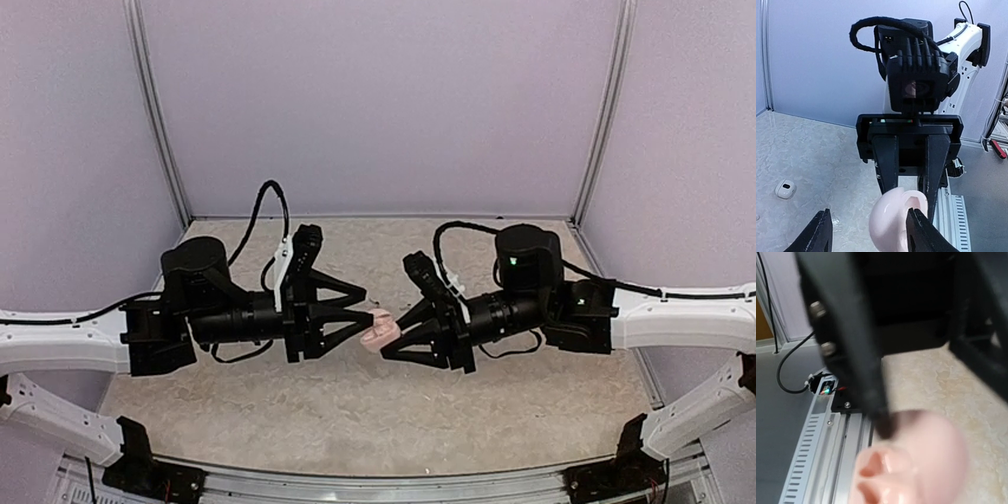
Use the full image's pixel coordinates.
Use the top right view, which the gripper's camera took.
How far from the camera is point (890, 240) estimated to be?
98mm

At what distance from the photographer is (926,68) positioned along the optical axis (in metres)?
0.10

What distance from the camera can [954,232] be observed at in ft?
1.22

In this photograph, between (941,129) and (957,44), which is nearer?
(941,129)

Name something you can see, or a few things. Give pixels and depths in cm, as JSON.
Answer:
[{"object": "case", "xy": [894, 220], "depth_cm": 10.1}]

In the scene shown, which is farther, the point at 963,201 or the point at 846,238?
the point at 963,201

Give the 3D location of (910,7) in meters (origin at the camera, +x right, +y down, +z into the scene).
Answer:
(0.106, -0.415, 0.555)

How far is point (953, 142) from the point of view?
16.9cm

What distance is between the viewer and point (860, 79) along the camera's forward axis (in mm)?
707

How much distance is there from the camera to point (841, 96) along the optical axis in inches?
29.74

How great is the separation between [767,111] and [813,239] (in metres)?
0.85

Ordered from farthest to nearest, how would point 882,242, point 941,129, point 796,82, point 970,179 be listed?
1. point 796,82
2. point 970,179
3. point 941,129
4. point 882,242

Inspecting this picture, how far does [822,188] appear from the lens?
446mm

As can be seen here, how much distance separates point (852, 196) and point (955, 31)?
446mm

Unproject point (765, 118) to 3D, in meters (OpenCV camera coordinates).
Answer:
(-0.503, -0.034, 0.695)

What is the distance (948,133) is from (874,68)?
0.56 metres

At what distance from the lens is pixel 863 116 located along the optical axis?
0.574 feet

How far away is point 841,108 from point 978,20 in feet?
2.15
